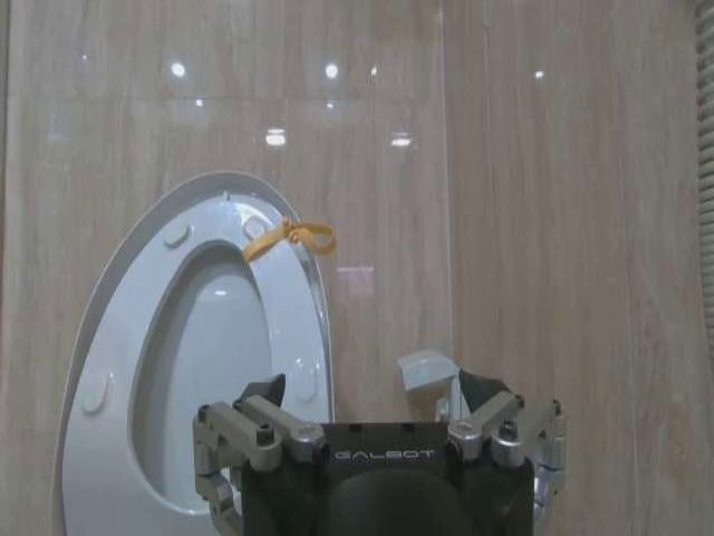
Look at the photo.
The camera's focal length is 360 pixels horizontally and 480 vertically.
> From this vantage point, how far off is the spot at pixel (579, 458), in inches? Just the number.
17.5
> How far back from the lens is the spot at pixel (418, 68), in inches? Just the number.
38.5
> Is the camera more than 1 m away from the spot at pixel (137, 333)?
no
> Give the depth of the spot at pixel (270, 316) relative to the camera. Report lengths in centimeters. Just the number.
55.8
